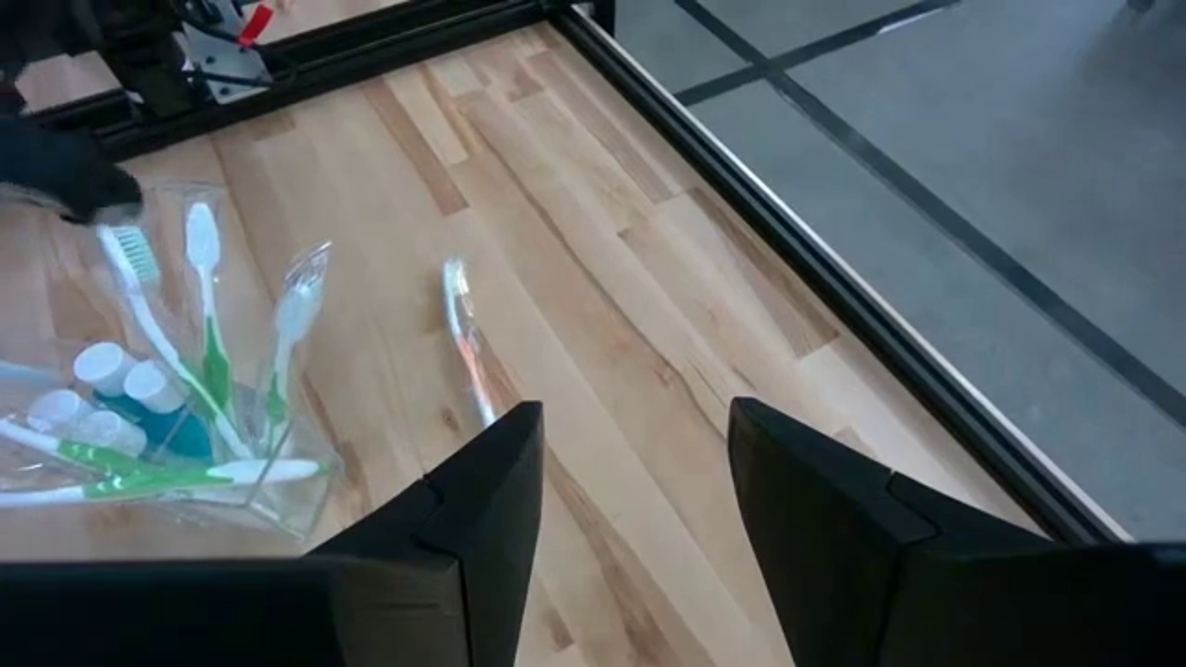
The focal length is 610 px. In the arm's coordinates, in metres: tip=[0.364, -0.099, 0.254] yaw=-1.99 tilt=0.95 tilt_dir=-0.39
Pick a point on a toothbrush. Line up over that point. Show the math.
Toothbrush: pixel (204, 249)
Where the gripper would land: (625, 635)
Gap right in the picture ≈ -0.195 m
Gap up in the picture ≈ 0.142 m
Picture right, in the arm's axes = (cos(yaw), sin(yaw)) = (cos(-1.99), sin(-1.99)) = (-0.407, -0.913)
Picture up, in the arm's axes = (-sin(yaw), cos(yaw)) = (0.913, -0.407)
Move = gap right · picture right + gap up · picture up = -0.195 · (-0.407, -0.913) + 0.142 · (0.913, -0.407) = (0.209, 0.120) m
Goal = tip + move = (0.364, -0.099) + (0.209, 0.120) = (0.573, 0.021) m
Length of the move = √(0.209² + 0.120²) = 0.241 m
Already lined up (within 0.02 m)? 0.241 ≥ 0.02, so no
